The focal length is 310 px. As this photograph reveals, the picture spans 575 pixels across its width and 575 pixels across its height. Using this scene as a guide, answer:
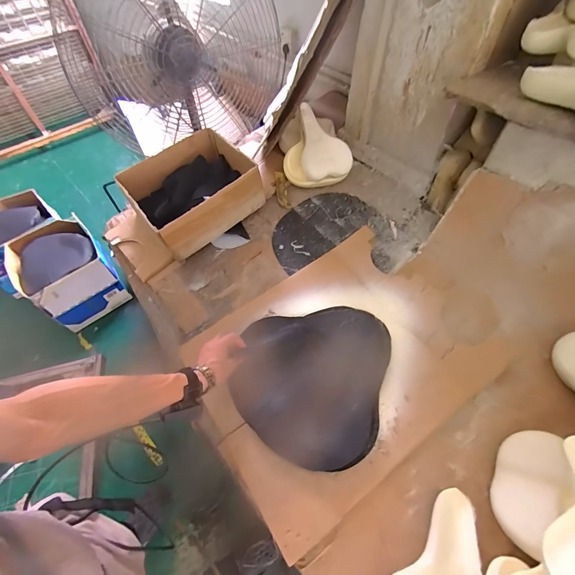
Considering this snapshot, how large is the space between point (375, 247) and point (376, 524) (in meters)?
0.632

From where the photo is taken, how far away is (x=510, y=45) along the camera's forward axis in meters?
0.785

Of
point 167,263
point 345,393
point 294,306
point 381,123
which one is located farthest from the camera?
point 381,123

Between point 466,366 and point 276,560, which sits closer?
point 466,366

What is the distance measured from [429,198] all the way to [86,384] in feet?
3.187

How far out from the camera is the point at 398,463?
599 millimetres

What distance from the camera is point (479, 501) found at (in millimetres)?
565

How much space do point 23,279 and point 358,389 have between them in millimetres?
1815

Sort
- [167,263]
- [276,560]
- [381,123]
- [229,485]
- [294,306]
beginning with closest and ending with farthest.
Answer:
[294,306]
[167,263]
[381,123]
[276,560]
[229,485]

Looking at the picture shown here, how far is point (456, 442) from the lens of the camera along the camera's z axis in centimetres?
61.6

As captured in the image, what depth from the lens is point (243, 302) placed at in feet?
2.692

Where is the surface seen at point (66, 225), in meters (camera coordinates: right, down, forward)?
(-1.203, -0.339, 1.698)

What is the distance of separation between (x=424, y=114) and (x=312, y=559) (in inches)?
41.51

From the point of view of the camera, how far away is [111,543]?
45.1 cm

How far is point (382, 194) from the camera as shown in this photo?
993mm

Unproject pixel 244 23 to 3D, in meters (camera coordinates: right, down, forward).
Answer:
(-0.138, -0.849, 1.004)

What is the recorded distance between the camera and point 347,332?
28.80 inches

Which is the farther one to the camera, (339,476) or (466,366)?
(466,366)

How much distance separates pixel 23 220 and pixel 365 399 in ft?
6.828

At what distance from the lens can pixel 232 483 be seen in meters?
1.261

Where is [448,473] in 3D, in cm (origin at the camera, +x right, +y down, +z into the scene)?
(30.5, 35.2, 59.0)

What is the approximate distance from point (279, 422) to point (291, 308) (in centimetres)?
27.0

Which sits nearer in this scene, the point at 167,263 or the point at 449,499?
the point at 449,499
